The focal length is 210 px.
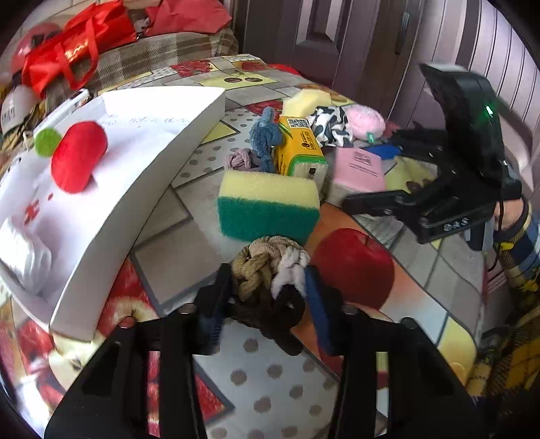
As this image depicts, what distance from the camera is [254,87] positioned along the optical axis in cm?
34.8

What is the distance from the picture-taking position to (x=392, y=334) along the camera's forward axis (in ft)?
0.21

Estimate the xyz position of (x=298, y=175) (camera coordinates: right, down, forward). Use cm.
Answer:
(2.0, -3.0, 13.1)

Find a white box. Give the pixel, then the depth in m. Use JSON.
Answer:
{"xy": [142, 189], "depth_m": 0.121}

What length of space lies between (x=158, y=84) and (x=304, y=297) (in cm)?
50.3

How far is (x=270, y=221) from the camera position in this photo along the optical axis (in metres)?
0.12

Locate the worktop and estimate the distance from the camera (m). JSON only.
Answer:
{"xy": [189, 250], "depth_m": 0.133}

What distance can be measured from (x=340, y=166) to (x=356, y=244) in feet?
0.21

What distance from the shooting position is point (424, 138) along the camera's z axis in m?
0.16

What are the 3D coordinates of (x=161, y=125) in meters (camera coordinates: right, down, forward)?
(-0.140, -0.127, 0.228)

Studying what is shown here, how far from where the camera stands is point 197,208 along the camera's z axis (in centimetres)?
15.5

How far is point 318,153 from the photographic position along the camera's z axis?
129mm

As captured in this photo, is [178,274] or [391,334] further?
[178,274]

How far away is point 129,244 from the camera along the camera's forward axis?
0.12 metres

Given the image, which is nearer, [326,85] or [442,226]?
[442,226]

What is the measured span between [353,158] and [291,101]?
0.10 m

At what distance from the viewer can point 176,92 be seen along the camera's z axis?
0.23 meters

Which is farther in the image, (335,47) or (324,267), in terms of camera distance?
(335,47)

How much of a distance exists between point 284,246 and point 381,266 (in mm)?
86
